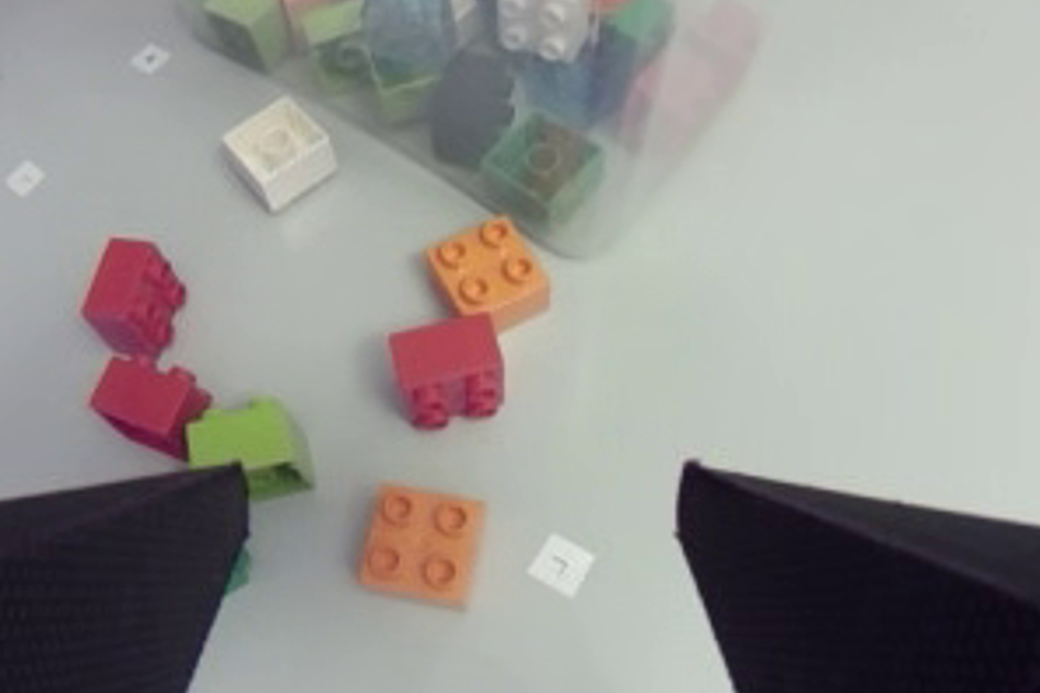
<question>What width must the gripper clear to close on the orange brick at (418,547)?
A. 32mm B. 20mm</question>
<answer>A</answer>
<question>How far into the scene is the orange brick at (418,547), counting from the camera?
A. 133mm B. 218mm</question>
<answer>B</answer>
